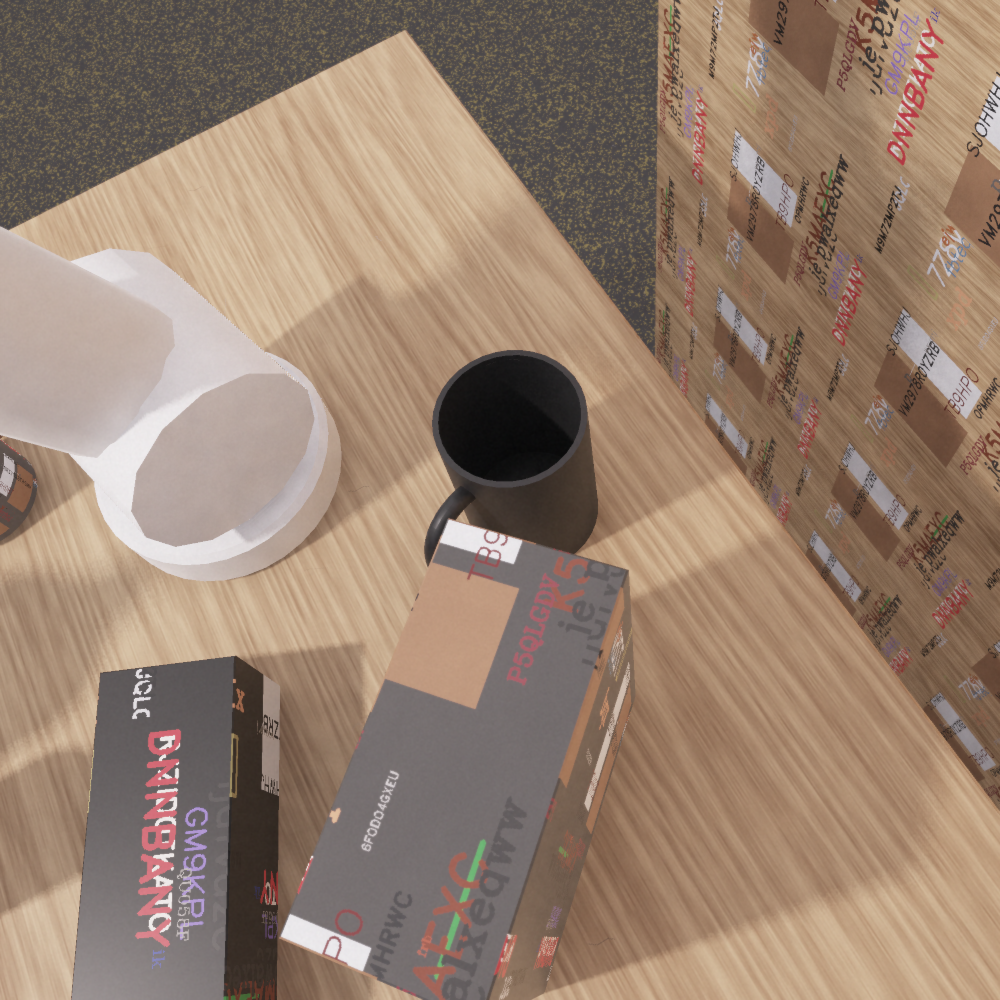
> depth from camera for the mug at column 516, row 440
55.7 cm
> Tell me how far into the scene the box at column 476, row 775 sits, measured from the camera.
31.4 cm
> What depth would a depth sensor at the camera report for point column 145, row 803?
45.5 cm
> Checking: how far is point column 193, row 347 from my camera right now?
46.5 cm
